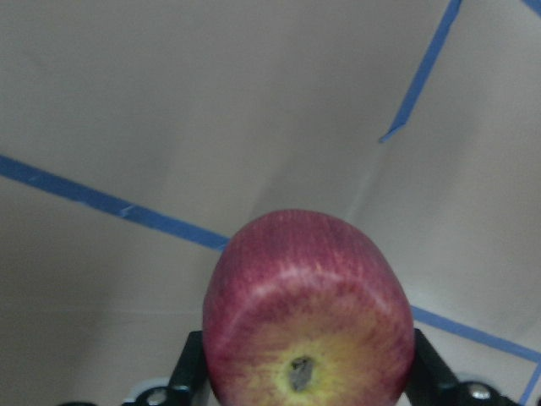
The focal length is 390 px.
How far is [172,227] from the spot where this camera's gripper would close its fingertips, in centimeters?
10.9

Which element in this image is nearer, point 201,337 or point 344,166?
point 201,337

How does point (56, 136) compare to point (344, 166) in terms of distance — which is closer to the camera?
point (56, 136)

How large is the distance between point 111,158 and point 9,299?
0.308 ft

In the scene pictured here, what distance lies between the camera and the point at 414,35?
25.5 cm

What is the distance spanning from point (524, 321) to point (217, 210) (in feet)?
0.928

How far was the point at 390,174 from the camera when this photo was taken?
0.268m

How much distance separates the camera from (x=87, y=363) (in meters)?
0.229

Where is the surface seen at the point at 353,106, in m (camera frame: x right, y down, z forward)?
(0.052, -0.063, 0.251)

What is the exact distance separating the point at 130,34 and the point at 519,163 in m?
0.287

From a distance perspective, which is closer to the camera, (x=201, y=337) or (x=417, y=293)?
(x=201, y=337)

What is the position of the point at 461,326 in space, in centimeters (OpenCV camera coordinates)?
(15.0, 9.7, 31.2)

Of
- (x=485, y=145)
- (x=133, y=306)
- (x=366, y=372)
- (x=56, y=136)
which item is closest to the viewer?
(x=366, y=372)

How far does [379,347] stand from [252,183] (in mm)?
137

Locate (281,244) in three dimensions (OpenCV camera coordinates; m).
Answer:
(0.003, 0.013, 0.130)

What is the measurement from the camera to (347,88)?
0.248 m

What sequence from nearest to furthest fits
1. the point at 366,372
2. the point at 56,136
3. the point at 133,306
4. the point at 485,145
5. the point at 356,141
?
the point at 366,372, the point at 56,136, the point at 133,306, the point at 356,141, the point at 485,145

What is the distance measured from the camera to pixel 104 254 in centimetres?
22.2

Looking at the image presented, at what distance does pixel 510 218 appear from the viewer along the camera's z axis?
308 mm

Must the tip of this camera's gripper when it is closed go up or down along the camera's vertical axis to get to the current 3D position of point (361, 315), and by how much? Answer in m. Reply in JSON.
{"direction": "up", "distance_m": 0.023}

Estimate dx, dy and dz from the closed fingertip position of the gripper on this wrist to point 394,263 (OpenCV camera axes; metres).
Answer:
(0.075, -0.015, 0.121)

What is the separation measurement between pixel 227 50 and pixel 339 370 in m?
0.177

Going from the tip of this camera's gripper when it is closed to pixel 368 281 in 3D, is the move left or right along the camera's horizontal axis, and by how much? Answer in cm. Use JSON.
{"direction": "right", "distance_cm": 1.8}

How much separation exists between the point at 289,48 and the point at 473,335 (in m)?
0.264

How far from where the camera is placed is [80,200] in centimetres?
21.3

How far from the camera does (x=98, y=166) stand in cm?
21.3

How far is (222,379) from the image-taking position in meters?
0.129
